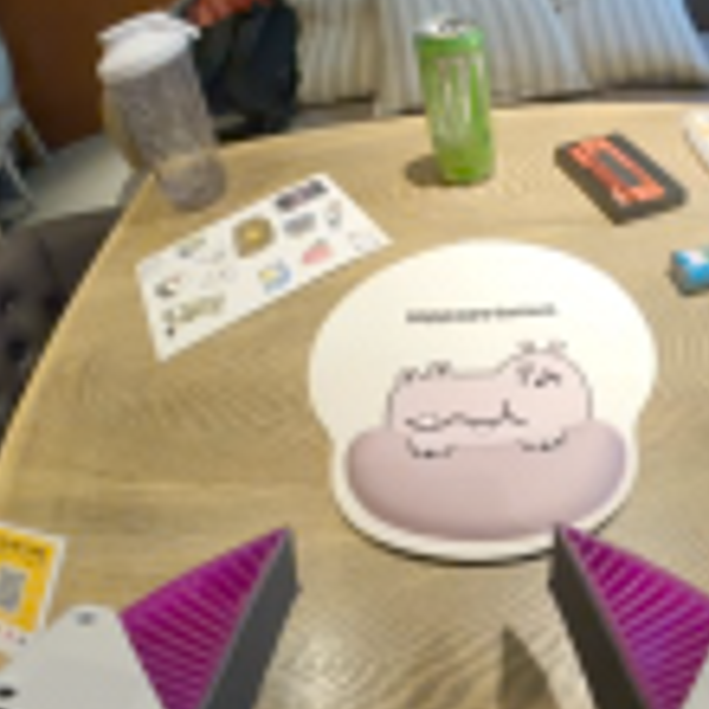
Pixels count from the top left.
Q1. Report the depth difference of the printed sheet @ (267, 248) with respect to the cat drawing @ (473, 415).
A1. 16.8 centimetres

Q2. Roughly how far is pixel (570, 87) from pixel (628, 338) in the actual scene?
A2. 88.5 centimetres

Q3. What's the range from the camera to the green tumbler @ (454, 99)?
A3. 43.1 centimetres

